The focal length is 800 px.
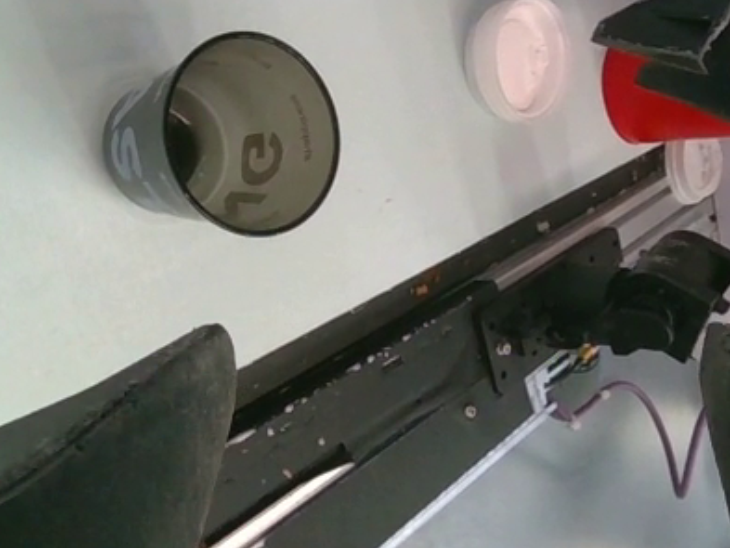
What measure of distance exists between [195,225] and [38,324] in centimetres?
9.2

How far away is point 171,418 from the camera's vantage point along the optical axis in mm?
123

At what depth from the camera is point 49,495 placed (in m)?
0.090

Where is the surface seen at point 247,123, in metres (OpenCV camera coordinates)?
(-0.058, -0.078, 0.419)

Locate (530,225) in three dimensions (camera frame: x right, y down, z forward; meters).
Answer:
(0.136, -0.039, 0.638)

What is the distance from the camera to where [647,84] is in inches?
20.11

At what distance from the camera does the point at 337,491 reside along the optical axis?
505 millimetres

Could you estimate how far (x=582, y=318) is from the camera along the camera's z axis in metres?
0.601

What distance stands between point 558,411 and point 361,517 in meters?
0.216

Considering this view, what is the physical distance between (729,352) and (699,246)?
1.529 feet

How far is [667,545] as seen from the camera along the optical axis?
0.794 metres

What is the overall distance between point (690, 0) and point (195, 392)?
386mm

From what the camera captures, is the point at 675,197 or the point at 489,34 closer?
the point at 489,34

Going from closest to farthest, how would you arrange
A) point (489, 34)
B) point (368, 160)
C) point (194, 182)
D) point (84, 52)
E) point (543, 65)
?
point (84, 52)
point (194, 182)
point (368, 160)
point (489, 34)
point (543, 65)

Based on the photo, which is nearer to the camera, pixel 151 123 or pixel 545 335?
pixel 151 123

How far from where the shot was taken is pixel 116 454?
10.5 centimetres

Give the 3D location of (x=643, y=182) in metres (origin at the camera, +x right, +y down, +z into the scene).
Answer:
(0.274, -0.089, 0.750)

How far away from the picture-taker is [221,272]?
45.5 centimetres

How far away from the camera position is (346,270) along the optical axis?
20.15 inches

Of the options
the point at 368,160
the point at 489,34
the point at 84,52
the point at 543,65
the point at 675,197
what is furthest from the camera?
the point at 675,197

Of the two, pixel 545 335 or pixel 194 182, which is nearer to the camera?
pixel 194 182

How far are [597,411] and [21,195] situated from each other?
19.93 inches

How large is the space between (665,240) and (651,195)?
0.668ft
